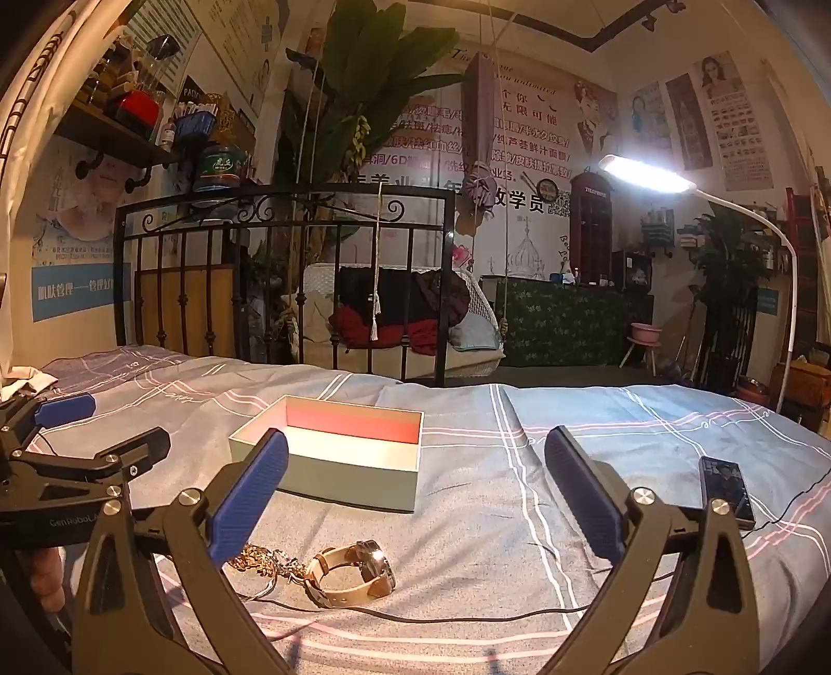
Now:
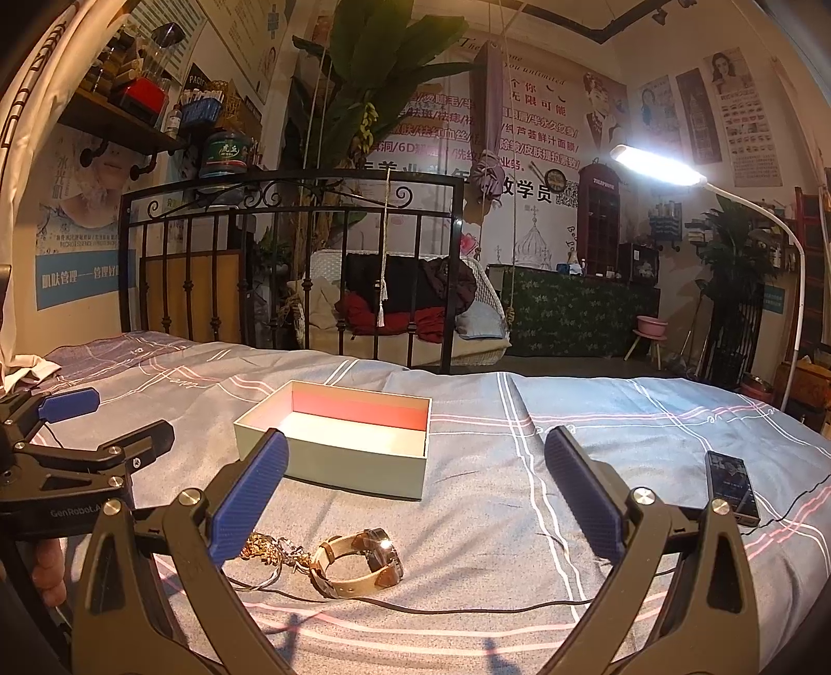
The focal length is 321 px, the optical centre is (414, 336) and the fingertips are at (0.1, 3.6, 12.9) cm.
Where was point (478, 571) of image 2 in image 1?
[469, 581]
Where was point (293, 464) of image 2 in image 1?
[288, 478]
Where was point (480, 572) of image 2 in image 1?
[471, 582]
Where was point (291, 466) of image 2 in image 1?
[286, 480]
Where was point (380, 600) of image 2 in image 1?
[373, 610]
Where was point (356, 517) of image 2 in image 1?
[349, 529]
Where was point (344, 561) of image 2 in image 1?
[338, 572]
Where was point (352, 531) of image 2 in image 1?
[345, 543]
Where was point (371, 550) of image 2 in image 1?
[364, 561]
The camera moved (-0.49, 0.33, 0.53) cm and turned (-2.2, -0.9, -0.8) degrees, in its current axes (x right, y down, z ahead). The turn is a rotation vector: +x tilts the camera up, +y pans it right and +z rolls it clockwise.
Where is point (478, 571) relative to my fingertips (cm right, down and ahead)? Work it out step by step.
Match in image 1: (469, 581)
Lens distortion: too large to triangulate
Depth by eye ≈ 17.4 cm
Right of the camera ≈ 4.4 cm
Down from the camera ≈ 16.2 cm
From the fingertips = (right, down, depth) − fingertips = (4.4, 16.2, 17.4) − (0.1, 3.6, 12.9) = (4.3, 12.6, 4.5) cm
Would the fingertips close on that exact spot? no
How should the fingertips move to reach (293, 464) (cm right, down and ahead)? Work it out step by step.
Match in image 1: (288, 478)
Lens distortion: too large to triangulate
Depth by eye ≈ 27.8 cm
Right of the camera ≈ -11.7 cm
Down from the camera ≈ 12.5 cm
From the fingertips = (right, down, depth) − fingertips = (-11.7, 12.5, 27.8) − (0.1, 3.6, 12.9) = (-11.8, 8.9, 14.9) cm
Would the fingertips close on that exact spot? no
